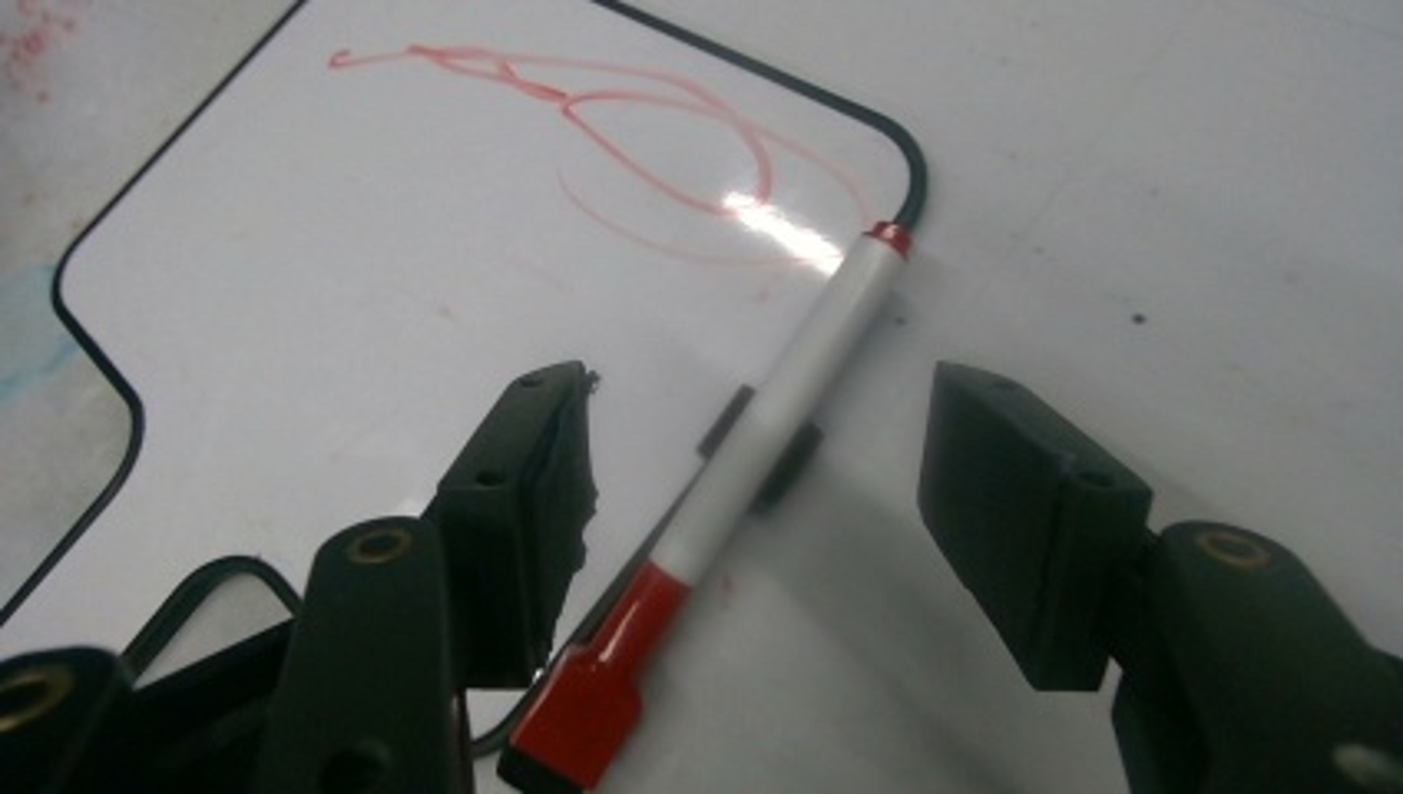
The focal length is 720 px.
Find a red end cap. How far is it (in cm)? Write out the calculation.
Position in the image: (587, 706)
Endpoints: (570, 649), (637, 691)
Size in the image = sqrt((637 - 570)^2 + (691 - 649)^2) = 79 px
Actual size ≈ 1.4 cm
Depth = focal length * actual size / size in the image = 720 * 1.4 / 79 = 12.8 cm
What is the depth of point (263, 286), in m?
0.188
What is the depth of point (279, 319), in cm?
18.2
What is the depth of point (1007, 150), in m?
0.150
